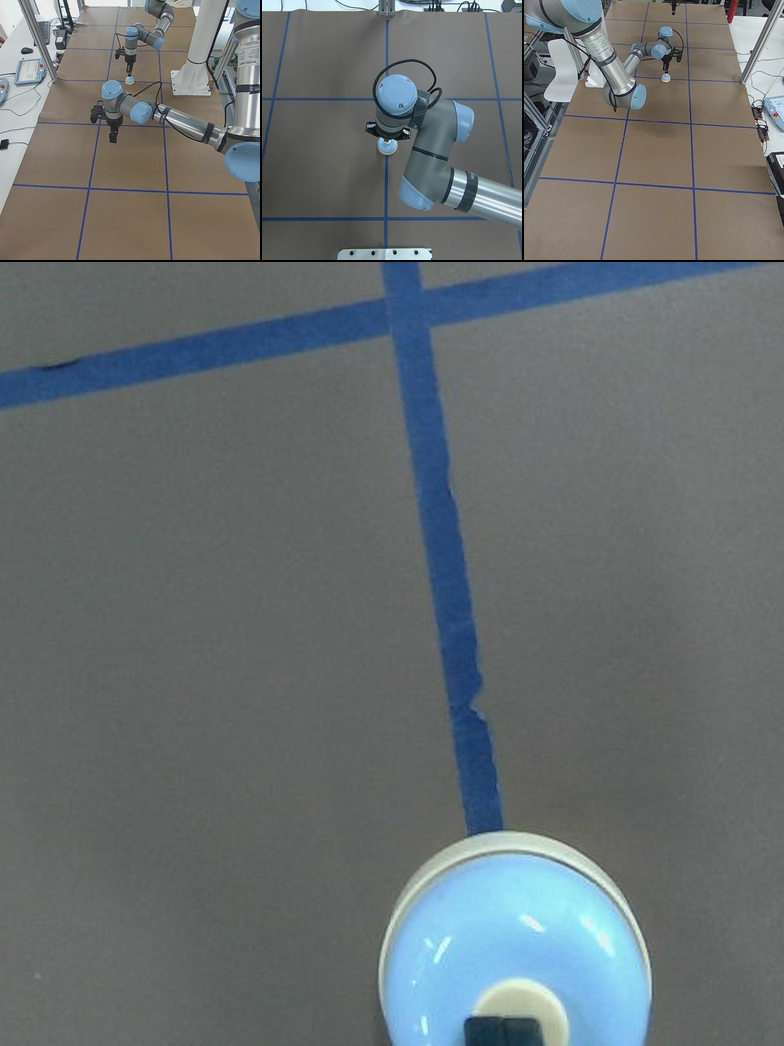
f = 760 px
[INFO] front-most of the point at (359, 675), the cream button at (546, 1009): the cream button at (546, 1009)
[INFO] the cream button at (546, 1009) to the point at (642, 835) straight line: 0.051 m
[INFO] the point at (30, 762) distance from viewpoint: 0.210 m
